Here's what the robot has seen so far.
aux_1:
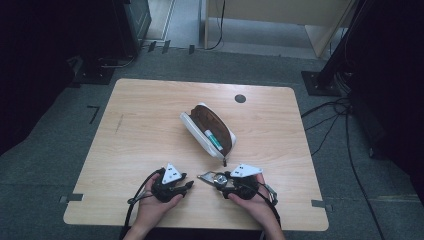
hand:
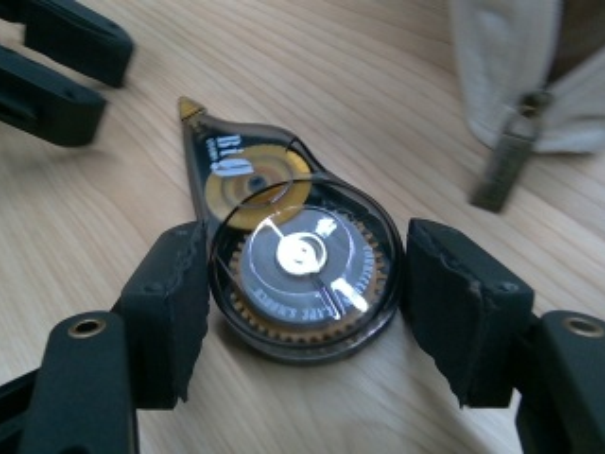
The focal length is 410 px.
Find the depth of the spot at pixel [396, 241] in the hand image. 9.3 cm
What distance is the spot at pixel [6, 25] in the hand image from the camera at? 20.0 cm
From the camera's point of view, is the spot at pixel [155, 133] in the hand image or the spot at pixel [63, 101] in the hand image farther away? the spot at pixel [155, 133] in the hand image
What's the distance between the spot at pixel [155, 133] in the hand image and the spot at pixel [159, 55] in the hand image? 4.9 cm
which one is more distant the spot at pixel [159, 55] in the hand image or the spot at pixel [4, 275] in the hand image the spot at pixel [159, 55] in the hand image
